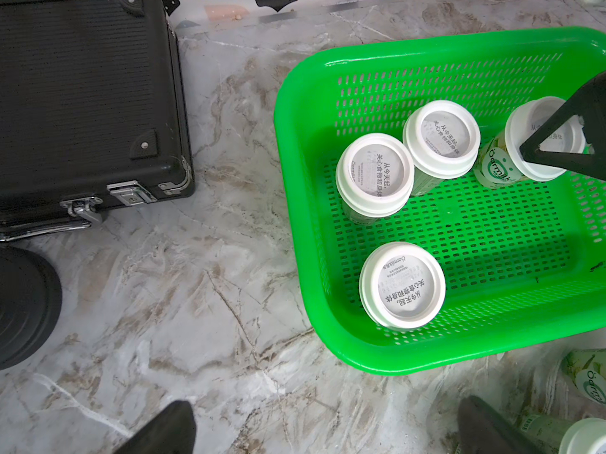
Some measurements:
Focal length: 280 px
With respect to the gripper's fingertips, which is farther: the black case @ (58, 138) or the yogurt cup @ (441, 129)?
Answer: The black case.
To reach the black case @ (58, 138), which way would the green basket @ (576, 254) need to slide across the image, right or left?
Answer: Left.
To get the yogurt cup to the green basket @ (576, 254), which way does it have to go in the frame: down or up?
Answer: Down.
